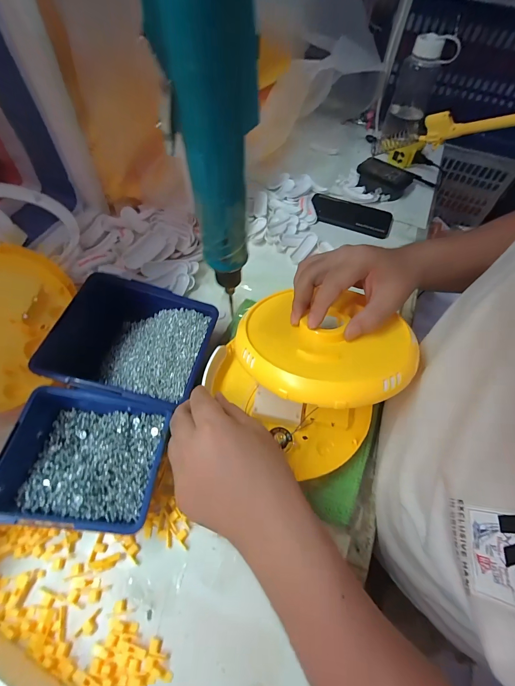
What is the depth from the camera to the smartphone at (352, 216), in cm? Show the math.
Edges: (312, 204), (391, 226)
True span across the view: about 15.8 cm
Span in pixels = sqrt((391 - 312)^2 + (226 - 204)^2) = 82 px
Focal length: about 300 px
Depth = focal length * true span / span in pixels = 300 * 15.8 / 82 = 57.8 cm
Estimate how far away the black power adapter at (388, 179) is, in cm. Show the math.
Edges: (357, 166), (406, 188)
True span across the view: about 11.3 cm
Span in pixels = sqrt((406 - 357)^2 + (188 - 166)^2) = 54 px
Depth = focal length * true span / span in pixels = 300 * 11.3 / 54 = 62.8 cm
